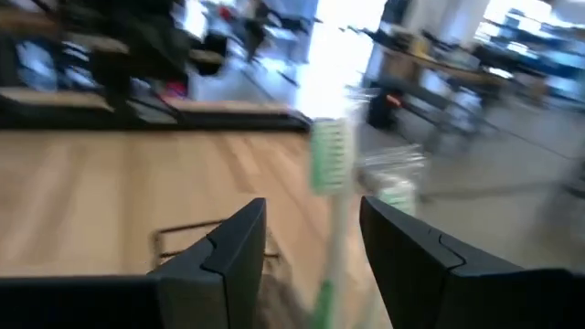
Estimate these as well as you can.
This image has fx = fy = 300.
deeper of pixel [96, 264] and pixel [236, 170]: pixel [236, 170]
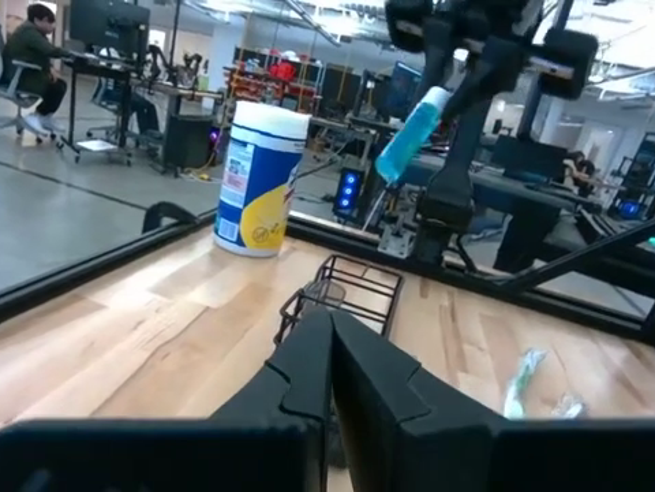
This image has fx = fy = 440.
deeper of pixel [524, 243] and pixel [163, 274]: pixel [524, 243]
